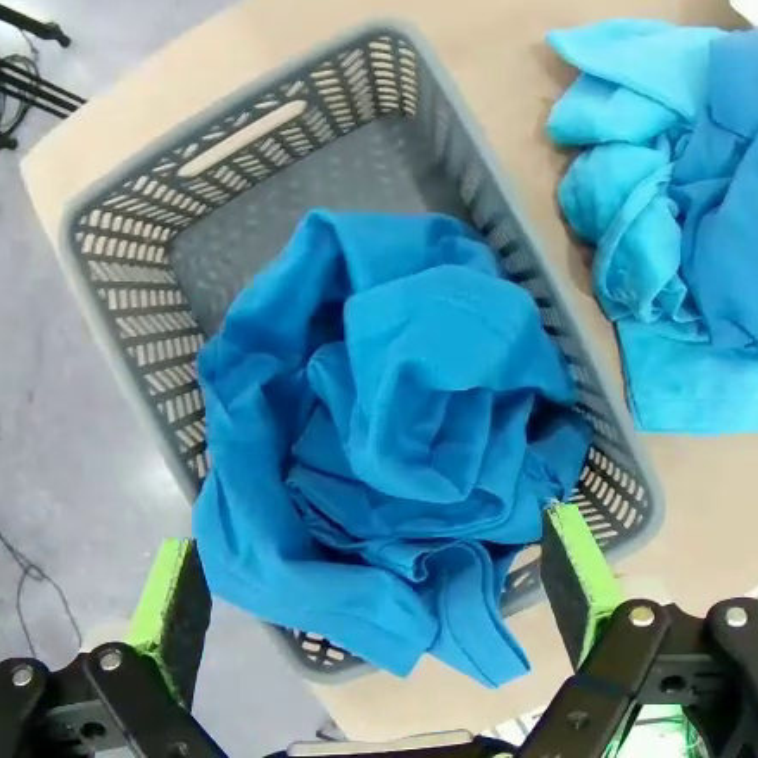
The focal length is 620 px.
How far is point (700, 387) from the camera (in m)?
0.400
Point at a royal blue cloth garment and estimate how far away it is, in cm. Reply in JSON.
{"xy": [385, 430], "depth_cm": 26.2}
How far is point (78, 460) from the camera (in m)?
1.399
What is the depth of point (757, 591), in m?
0.554
